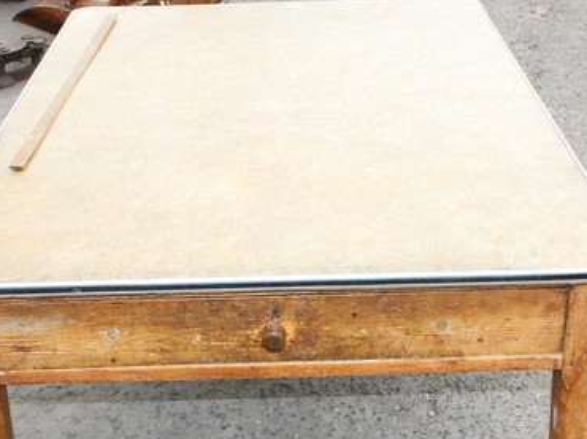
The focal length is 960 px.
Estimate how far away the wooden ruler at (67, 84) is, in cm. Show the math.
Edges: (117, 13), (14, 171)
Physical span ≈ 36.4 cm
Span in pixels = sqrt((117 - 14)^2 + (171 - 13)^2) = 189 px
Depth = focal length * physical span / span in pixels = 960 * 36.4 / 189 = 184.9 cm
